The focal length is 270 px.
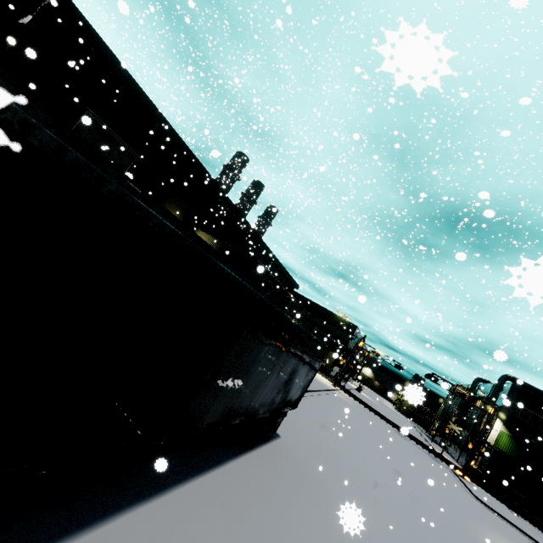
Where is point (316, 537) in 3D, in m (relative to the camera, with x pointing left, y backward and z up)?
(-1.04, -6.37, -6.24)

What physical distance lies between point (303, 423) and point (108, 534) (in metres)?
11.9

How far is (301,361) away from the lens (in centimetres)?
862

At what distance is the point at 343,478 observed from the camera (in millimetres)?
10672

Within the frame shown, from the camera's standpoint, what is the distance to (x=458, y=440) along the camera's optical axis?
5050 cm

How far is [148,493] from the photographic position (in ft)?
15.6

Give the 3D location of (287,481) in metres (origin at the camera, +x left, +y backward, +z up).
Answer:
(-0.46, -7.91, -6.11)

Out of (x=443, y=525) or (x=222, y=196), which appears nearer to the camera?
(x=443, y=525)

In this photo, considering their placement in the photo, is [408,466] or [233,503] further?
[408,466]

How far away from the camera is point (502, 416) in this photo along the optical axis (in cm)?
3981

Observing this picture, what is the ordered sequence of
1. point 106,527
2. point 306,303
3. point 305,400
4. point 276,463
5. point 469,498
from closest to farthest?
point 106,527 → point 276,463 → point 305,400 → point 469,498 → point 306,303

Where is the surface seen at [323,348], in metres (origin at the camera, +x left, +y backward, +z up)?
(-1.97, -10.23, -2.89)

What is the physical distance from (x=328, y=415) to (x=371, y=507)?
10.6 meters

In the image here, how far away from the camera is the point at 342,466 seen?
38.9 ft

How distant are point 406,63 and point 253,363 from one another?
229 inches

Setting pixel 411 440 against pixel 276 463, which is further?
pixel 411 440

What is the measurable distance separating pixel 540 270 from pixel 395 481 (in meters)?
18.7

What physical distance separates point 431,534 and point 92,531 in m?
13.2

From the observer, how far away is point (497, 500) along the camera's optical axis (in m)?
30.8

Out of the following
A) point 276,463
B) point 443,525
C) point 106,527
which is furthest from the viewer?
point 443,525

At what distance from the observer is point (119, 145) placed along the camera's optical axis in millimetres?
17625

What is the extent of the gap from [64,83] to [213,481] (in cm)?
1931

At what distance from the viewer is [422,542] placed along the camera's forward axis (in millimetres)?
9586
